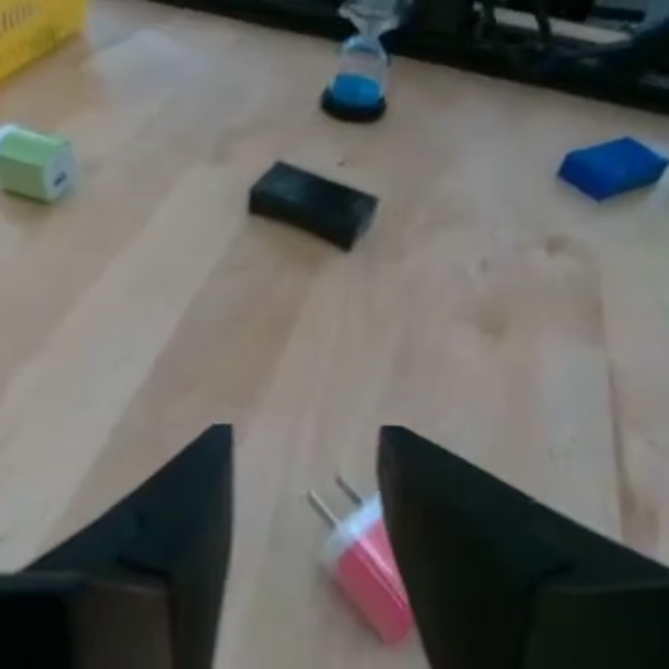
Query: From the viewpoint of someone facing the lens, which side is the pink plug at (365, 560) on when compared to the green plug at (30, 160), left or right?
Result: Left.
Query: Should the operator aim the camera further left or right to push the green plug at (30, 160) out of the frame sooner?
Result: Right.
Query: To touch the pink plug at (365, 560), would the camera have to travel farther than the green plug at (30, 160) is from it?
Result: No.
